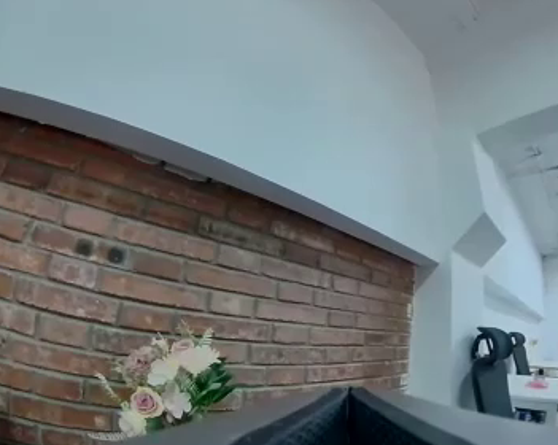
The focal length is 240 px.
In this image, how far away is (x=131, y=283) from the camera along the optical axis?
0.495m

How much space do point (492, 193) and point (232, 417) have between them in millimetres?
1306

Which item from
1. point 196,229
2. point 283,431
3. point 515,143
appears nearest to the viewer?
point 283,431

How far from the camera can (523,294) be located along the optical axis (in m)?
1.660

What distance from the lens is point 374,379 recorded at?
693 mm

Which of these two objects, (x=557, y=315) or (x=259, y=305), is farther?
(x=557, y=315)

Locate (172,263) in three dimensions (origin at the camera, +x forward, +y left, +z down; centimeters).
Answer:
(54.9, 24.7, 8.6)

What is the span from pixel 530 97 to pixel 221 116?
4.503 feet

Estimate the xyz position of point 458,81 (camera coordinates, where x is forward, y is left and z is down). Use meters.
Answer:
(1.156, -1.042, -0.952)

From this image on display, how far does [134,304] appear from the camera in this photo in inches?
19.11

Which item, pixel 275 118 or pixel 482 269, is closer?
pixel 275 118

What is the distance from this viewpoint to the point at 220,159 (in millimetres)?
522

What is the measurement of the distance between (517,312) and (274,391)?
3.310m

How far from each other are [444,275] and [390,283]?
0.794 ft

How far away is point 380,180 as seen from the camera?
76.4cm

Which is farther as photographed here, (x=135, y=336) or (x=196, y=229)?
(x=196, y=229)

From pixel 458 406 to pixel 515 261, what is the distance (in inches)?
81.38

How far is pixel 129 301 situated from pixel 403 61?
1.671 meters

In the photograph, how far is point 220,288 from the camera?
1.900 feet

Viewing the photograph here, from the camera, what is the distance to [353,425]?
77mm

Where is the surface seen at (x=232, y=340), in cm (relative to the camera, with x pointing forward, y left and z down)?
(55.0, 12.4, 28.4)

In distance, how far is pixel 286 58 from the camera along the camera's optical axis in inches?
27.63

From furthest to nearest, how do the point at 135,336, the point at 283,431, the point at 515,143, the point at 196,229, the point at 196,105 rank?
the point at 515,143
the point at 196,229
the point at 196,105
the point at 135,336
the point at 283,431
